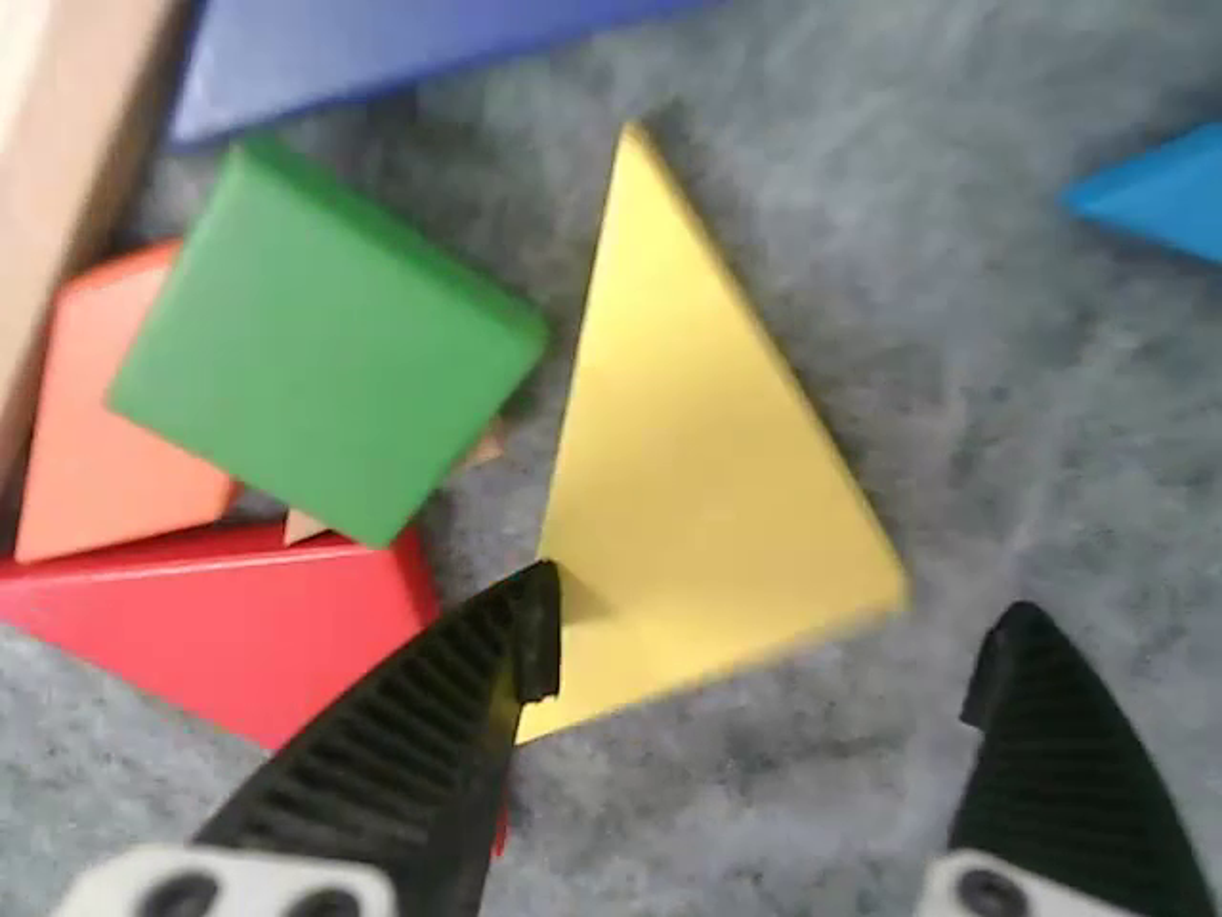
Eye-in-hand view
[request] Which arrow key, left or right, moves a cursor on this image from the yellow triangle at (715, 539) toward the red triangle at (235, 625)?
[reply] left
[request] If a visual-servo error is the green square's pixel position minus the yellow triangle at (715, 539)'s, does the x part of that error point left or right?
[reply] left
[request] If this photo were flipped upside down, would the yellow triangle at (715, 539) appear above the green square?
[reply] yes
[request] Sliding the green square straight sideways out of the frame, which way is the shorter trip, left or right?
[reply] left
